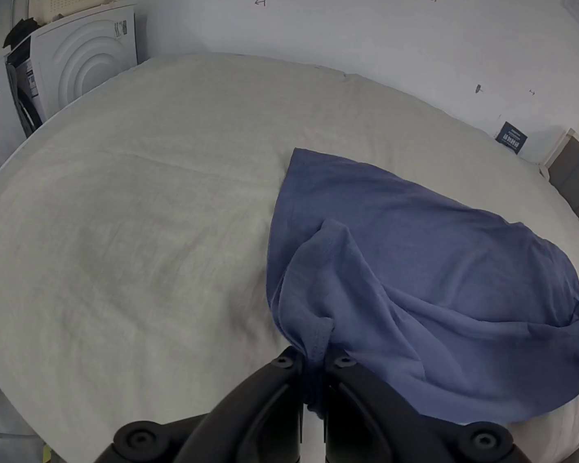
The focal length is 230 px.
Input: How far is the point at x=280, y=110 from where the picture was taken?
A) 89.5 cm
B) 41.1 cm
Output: B)
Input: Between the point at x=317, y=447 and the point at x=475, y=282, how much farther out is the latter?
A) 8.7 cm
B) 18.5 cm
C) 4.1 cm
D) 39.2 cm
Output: A)
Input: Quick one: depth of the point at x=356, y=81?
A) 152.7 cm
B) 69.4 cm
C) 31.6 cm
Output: B)
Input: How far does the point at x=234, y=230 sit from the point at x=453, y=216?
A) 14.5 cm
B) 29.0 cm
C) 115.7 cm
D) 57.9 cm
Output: B)
